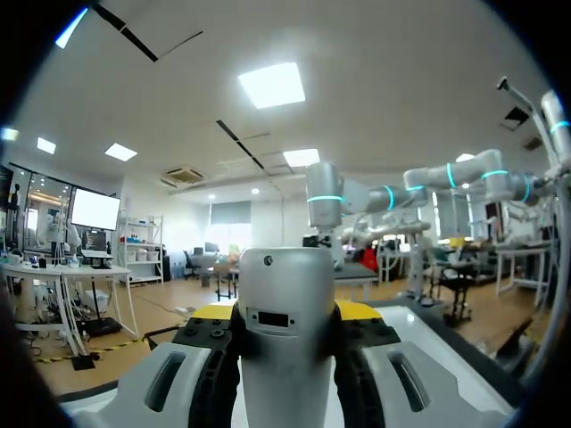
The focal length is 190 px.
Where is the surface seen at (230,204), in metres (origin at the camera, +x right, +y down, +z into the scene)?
(-1.848, -0.500, 5.673)

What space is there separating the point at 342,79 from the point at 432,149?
7.691ft

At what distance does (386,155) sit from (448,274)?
93.83 inches

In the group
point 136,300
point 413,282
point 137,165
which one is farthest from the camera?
point 137,165

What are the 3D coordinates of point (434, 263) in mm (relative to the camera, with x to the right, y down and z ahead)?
(1930, 575, 1952)

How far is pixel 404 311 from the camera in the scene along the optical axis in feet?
1.75

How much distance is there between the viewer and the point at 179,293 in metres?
3.21

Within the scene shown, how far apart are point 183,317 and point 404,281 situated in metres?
4.56

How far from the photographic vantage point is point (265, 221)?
5454 millimetres

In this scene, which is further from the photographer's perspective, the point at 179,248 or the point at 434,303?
the point at 179,248

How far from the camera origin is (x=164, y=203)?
455.1cm

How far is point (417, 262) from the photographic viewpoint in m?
1.83

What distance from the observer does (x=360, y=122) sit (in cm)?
226.2

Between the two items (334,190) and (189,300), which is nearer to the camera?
(334,190)

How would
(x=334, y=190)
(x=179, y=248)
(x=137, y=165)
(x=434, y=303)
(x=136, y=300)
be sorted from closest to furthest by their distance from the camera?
(x=334, y=190) → (x=434, y=303) → (x=136, y=300) → (x=137, y=165) → (x=179, y=248)

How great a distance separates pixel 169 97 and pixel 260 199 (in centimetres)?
416.5

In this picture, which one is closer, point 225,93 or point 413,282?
point 225,93

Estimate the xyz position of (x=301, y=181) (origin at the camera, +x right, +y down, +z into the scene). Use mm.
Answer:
(260, -928, 4402)

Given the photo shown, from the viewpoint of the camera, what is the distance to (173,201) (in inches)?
192.64

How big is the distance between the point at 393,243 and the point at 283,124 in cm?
395.5

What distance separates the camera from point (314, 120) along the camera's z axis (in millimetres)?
2299

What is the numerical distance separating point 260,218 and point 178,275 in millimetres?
3084

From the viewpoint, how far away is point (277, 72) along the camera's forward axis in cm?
139.7
